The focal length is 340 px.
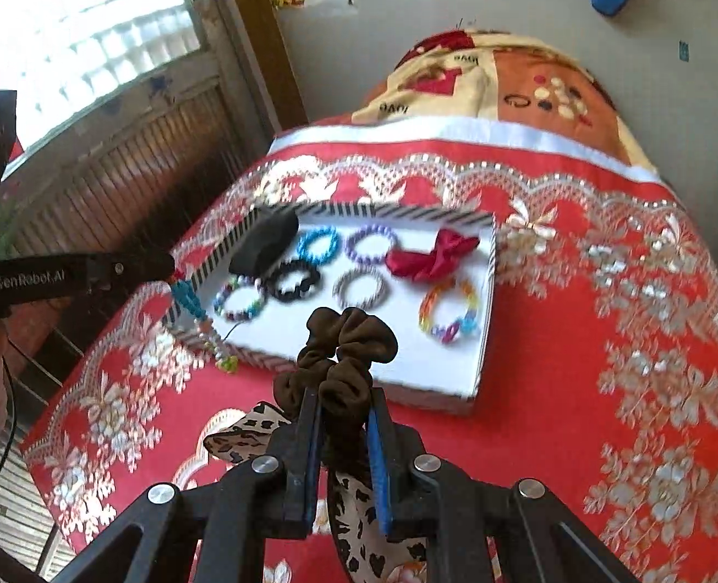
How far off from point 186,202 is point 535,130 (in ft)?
2.24

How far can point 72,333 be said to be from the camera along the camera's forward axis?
44.4 centimetres

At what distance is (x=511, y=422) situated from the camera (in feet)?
0.76

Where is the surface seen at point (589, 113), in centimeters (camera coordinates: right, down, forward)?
(41.3, -32.1, 43.9)

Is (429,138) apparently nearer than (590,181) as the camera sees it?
No

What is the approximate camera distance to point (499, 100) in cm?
48.4

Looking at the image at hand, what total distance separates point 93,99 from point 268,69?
0.48 metres

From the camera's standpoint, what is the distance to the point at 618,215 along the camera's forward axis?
35.2 centimetres

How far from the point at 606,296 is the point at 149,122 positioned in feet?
2.56

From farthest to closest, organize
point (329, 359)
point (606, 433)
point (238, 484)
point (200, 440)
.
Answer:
point (200, 440) → point (606, 433) → point (329, 359) → point (238, 484)

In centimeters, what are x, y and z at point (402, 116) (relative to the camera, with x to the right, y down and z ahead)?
(7.8, -30.0, 52.4)

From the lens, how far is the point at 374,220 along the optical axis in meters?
0.42

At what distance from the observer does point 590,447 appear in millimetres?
198

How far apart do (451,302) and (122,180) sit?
0.60 m

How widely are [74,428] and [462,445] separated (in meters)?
0.44

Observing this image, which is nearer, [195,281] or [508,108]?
[195,281]

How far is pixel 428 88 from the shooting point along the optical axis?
52.0 cm

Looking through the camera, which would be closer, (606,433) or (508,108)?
(606,433)

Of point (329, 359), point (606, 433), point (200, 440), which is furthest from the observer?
point (200, 440)

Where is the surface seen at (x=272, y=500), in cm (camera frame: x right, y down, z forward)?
(-2.0, 4.9, 6.7)

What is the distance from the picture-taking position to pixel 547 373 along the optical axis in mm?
252

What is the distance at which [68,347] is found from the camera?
0.43 meters

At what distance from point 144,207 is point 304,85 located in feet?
1.84
